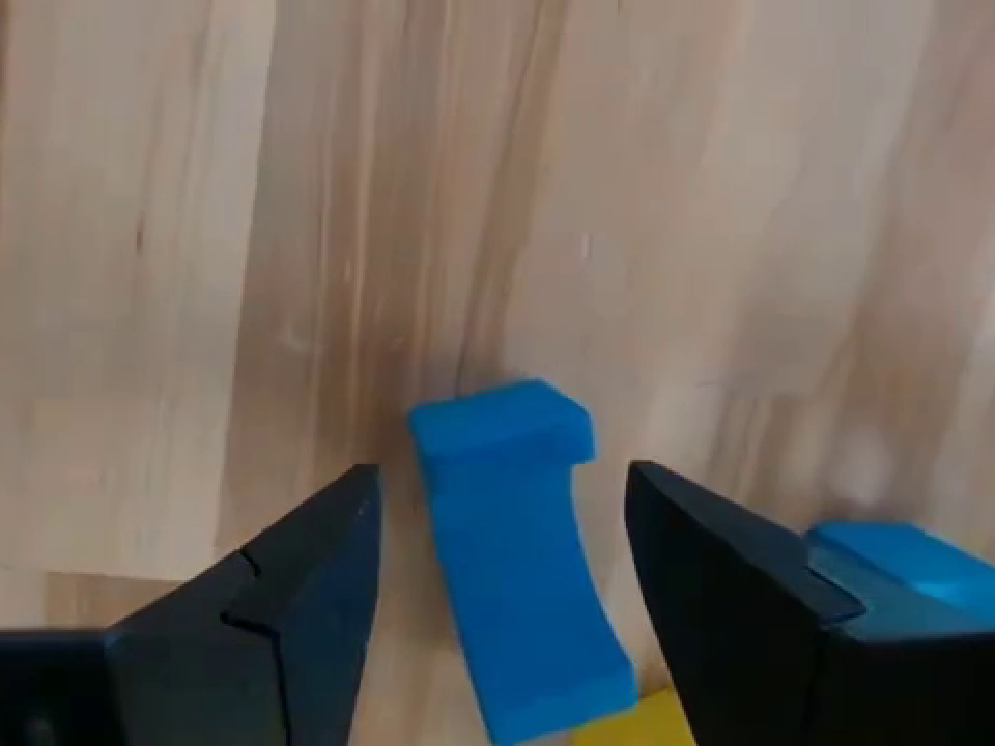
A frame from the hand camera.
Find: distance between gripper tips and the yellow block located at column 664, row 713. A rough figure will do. 3 in
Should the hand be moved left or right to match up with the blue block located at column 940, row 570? right
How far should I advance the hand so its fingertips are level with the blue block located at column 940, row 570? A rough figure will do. 1 in
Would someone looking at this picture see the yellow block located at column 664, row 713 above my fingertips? no
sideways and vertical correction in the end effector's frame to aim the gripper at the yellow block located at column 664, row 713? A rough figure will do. right 2 in / down 3 in
